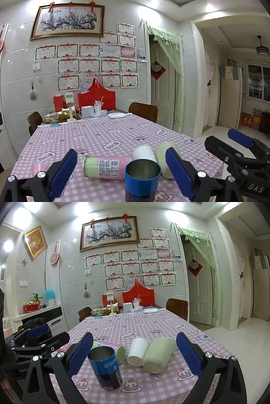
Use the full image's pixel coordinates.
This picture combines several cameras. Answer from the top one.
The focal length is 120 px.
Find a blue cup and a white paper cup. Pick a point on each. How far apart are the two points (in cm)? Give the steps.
Blue cup: at (142, 184), depth ≈ 17.3 cm
White paper cup: at (144, 152), depth ≈ 34.4 cm
Difference in the image plane ≈ 3.5 cm
Depth difference = 34.4 − 17.3 = 17.1 cm
Straight-line distance = √(difference in the image plane² + depth difference²) = √(3.5² + 17.1²) = 17.5 cm
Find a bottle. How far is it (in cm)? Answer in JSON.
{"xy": [106, 167], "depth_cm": 28.8}
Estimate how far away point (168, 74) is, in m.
2.23
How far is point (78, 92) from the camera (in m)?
1.35
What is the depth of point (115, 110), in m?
1.32
